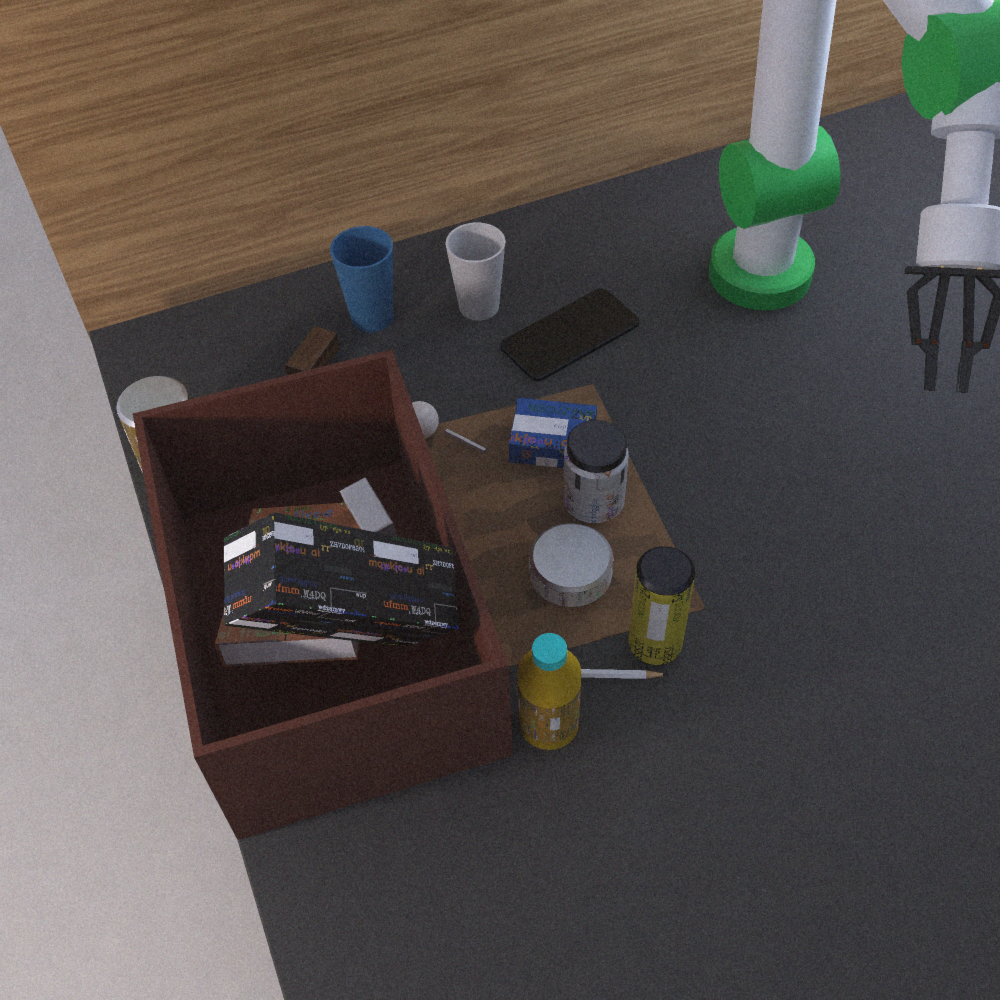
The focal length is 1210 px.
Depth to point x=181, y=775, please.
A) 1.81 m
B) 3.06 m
A)
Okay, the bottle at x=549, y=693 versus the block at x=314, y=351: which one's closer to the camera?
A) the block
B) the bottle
B)
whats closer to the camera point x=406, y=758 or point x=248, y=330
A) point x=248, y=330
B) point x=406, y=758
B)
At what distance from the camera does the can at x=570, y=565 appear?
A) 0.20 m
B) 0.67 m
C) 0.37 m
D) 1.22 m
D)
